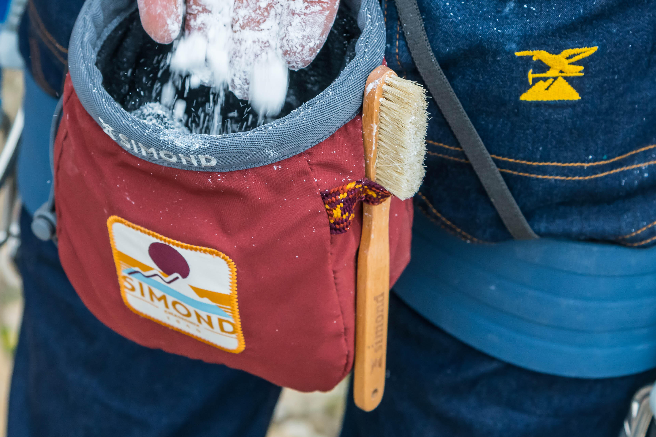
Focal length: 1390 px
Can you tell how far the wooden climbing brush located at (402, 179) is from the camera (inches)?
25.8 in from the camera.

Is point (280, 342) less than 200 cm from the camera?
yep

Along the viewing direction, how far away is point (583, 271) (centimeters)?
76.6 cm from the camera.

